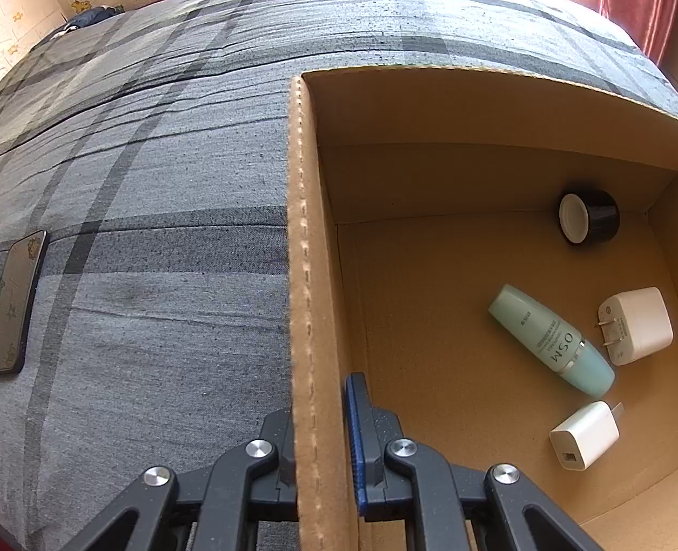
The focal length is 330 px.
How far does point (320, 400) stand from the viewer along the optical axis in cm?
6.9

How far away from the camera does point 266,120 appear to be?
280 mm

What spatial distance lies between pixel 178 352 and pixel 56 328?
0.418ft

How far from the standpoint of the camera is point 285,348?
0.585 ft

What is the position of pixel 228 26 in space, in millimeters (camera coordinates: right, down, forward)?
(-184, -437, 435)

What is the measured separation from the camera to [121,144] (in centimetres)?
29.2

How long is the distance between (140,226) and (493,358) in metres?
0.266

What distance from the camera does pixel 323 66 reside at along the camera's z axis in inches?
12.66

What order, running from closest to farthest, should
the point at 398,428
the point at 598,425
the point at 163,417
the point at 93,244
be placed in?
the point at 398,428
the point at 598,425
the point at 163,417
the point at 93,244

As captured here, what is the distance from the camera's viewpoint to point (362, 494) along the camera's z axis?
66 mm

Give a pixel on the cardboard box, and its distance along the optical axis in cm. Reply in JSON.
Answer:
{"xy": [303, 250], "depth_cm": 8.0}

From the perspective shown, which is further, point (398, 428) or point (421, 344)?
point (421, 344)

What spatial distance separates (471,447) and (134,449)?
191 mm

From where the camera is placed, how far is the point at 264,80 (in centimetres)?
32.2

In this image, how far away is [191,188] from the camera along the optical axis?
245 millimetres

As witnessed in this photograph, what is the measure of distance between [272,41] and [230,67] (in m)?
0.083

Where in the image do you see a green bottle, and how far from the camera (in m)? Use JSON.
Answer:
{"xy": [549, 339], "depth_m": 0.147}

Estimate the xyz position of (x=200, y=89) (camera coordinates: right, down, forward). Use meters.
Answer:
(-0.165, -0.230, 0.335)

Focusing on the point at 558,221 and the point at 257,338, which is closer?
the point at 257,338
